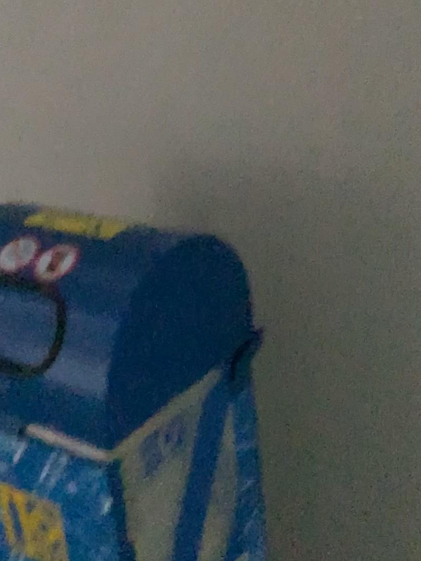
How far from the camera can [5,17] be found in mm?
1613

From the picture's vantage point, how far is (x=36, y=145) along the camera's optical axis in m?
1.72

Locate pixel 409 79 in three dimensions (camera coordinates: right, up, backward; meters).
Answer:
(0.30, 0.31, -1.27)

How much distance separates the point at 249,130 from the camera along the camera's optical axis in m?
1.45

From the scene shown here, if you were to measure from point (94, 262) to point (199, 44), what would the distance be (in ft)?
1.64

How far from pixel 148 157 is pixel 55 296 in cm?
53

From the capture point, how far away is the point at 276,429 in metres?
1.68

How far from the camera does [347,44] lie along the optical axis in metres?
1.29

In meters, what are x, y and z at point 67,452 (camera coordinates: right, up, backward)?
(-0.20, -0.23, -1.16)

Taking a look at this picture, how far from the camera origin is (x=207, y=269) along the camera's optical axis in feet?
4.02

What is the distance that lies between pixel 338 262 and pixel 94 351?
56 cm

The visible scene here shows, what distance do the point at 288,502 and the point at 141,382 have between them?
2.44 ft

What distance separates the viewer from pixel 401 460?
1591mm

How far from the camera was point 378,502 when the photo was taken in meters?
1.67

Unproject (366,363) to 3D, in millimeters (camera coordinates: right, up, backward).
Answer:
(281, -148, -1537)

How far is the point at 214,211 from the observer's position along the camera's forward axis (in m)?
1.56
